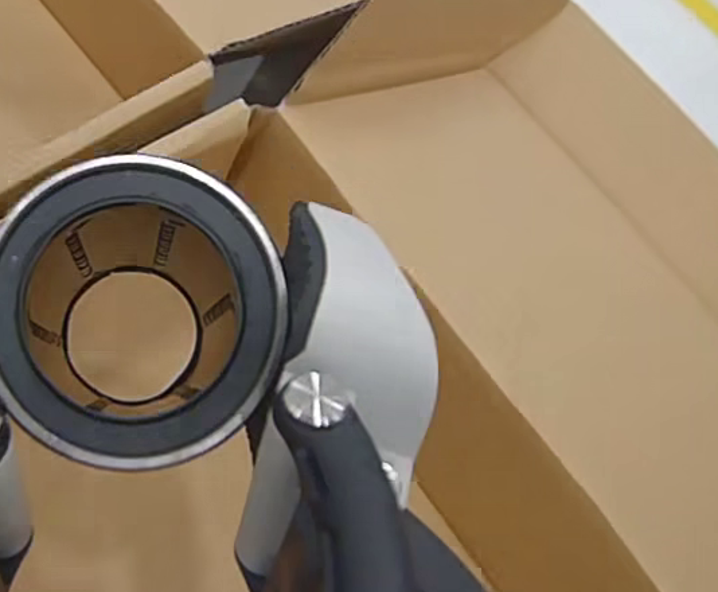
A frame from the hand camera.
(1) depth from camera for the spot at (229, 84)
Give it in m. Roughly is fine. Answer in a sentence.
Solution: The distance from the camera to the spot at (229, 84) is 0.24 metres.
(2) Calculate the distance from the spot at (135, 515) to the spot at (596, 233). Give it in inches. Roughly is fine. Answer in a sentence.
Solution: From the spot at (135, 515) to the spot at (596, 233) it is 10 inches.
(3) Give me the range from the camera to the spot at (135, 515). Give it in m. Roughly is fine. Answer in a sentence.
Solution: From the lens, the spot at (135, 515) is about 0.23 metres away.
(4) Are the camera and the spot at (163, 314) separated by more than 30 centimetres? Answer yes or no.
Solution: no
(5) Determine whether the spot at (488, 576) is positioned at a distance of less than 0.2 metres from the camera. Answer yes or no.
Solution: no
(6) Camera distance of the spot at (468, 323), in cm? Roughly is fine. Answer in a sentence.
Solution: The spot at (468, 323) lies at roughly 24 centimetres from the camera.
